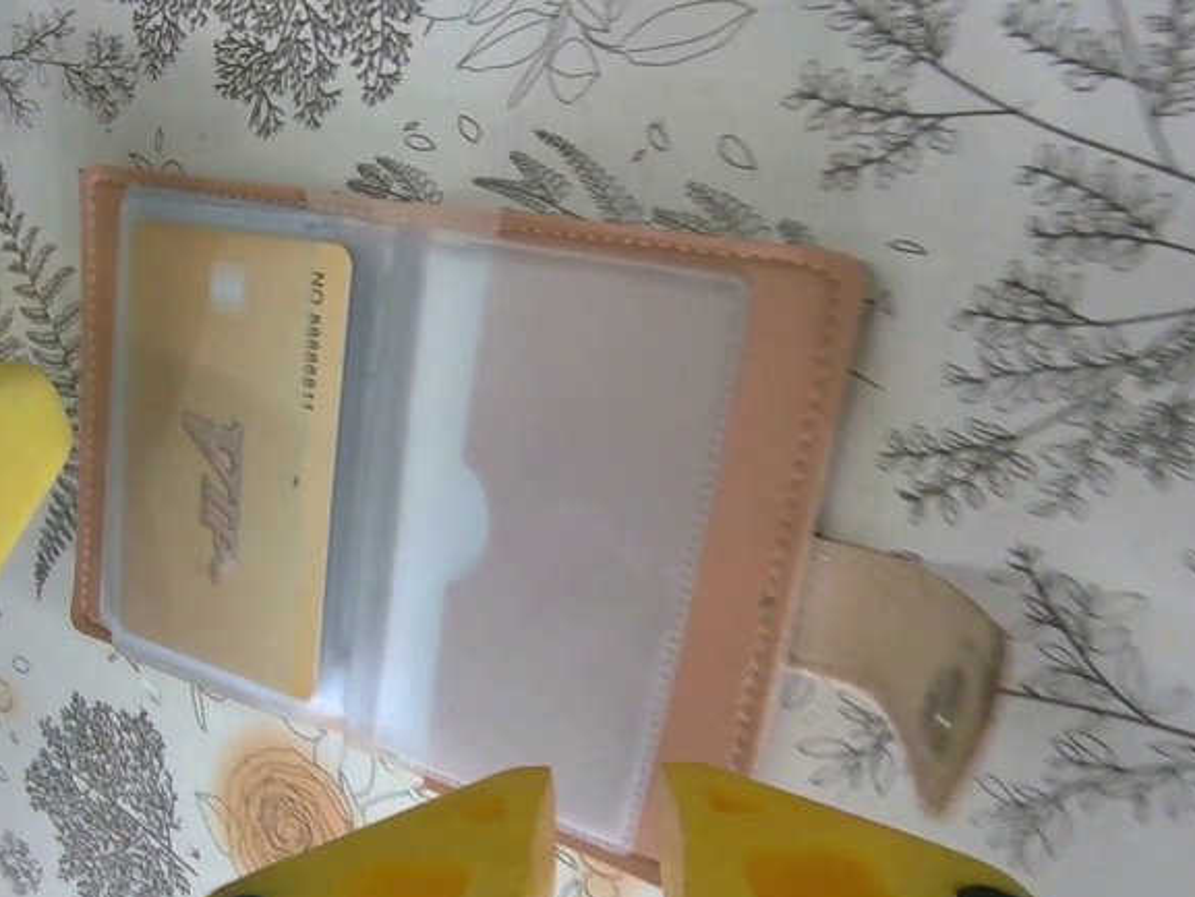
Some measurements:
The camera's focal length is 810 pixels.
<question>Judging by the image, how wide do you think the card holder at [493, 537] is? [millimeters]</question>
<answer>approx. 104 millimeters</answer>
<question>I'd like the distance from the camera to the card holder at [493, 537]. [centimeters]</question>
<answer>approx. 13.9 centimeters</answer>
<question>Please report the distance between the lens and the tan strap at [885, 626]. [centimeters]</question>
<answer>approx. 12.1 centimeters</answer>
